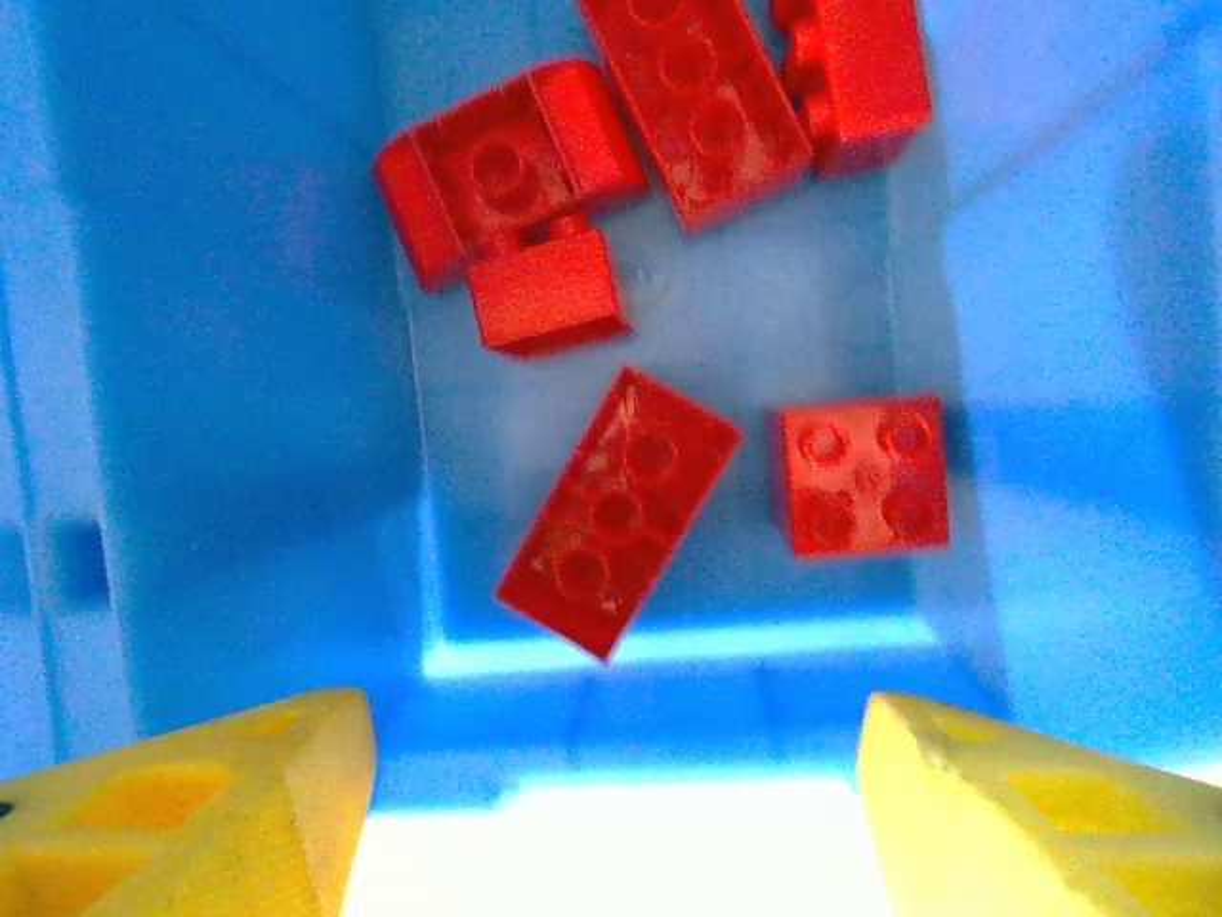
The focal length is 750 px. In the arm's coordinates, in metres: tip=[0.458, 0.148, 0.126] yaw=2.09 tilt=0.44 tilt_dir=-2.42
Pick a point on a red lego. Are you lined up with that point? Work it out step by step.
Red lego: at (652, 457)
Spot straight below the gripper: (648, 590)
Gap right in the picture ≈ 0.000 m
Gap up in the picture ≈ 0.031 m
Picture right, in the arm's axes = (cos(yaw), sin(yaw)) = (cos(2.09), sin(2.09)) = (-0.496, 0.868)
Picture up, in the arm's axes = (-sin(yaw), cos(yaw)) = (-0.868, -0.496)
Move = gap right * picture right + gap up * picture up = 0.000 * (-0.496, 0.868) + 0.031 * (-0.868, -0.496) = (-0.027, -0.015) m
Target = tip + move = (0.458, 0.148) + (-0.027, -0.015) = (0.431, 0.133) m
Distance to move = sqrt((-0.027)^2 + (-0.015)^2) = 0.031 m
Lined up (within 0.02 m)? 0.031 >= 0.02, so no
